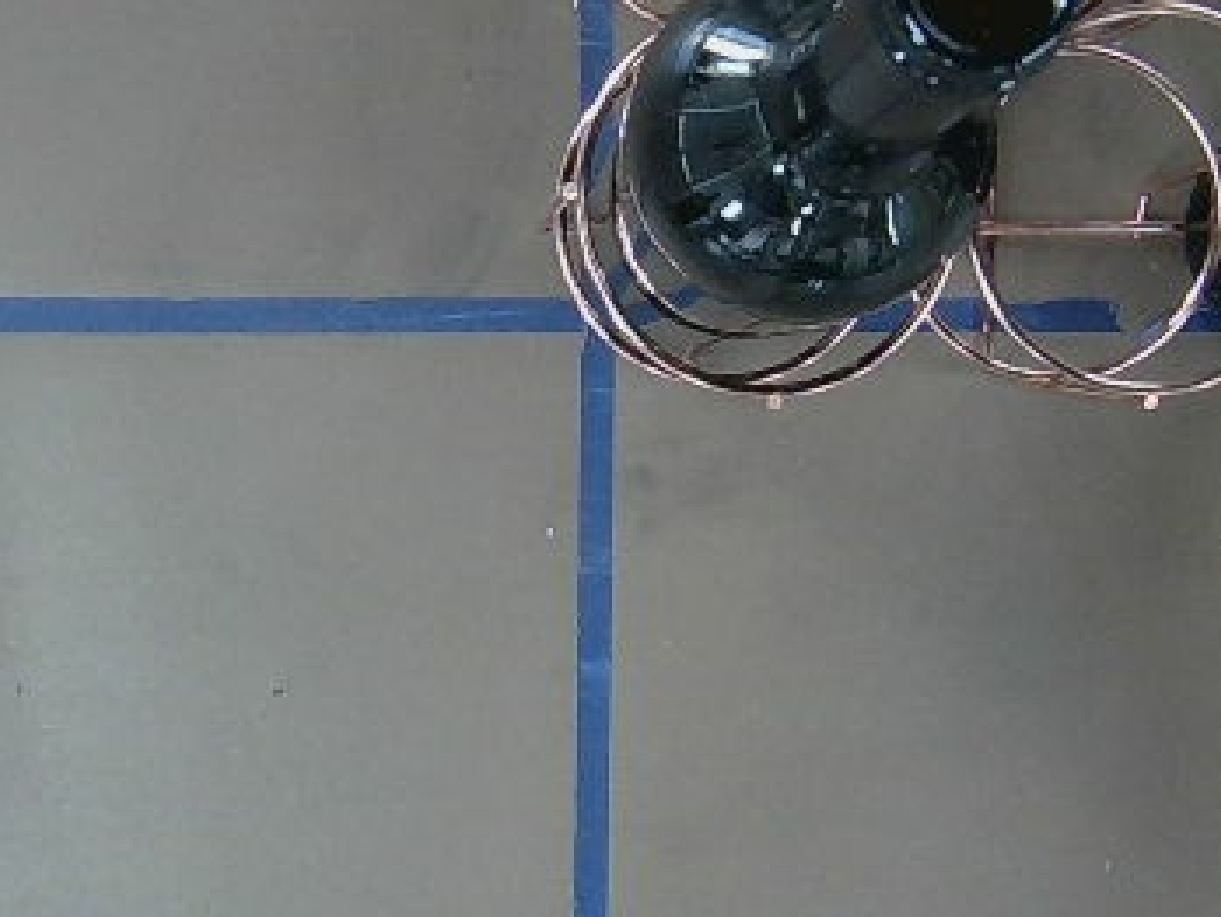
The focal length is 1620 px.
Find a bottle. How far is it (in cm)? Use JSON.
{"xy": [813, 103], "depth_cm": 26.8}
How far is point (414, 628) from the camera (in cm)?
47.0
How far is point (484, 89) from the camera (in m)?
0.456
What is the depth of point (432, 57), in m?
0.454
